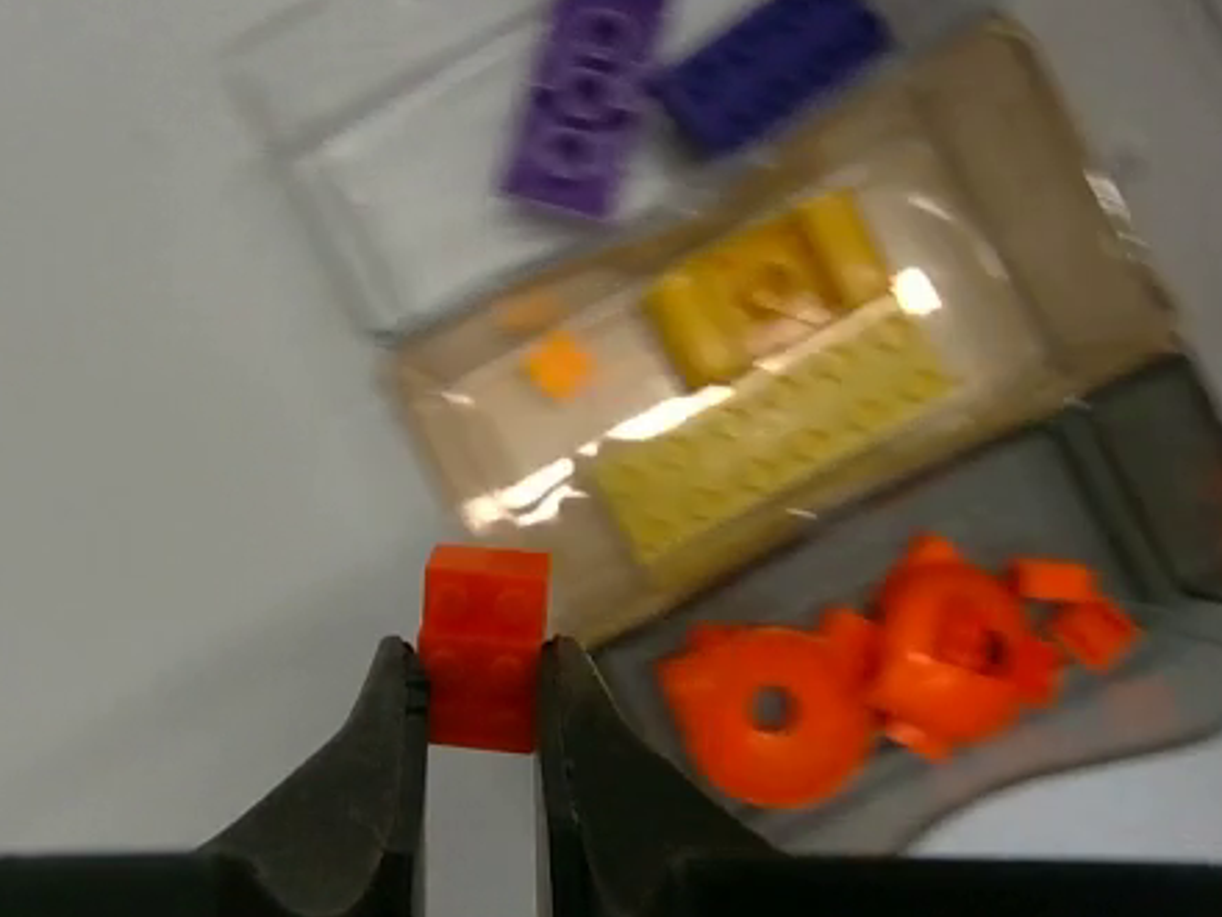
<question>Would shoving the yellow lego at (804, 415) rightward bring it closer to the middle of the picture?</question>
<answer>No.</answer>
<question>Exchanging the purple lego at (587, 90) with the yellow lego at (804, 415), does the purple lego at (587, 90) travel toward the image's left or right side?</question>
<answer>Right.</answer>
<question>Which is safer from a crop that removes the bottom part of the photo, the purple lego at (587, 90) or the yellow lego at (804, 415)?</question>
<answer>The purple lego.</answer>
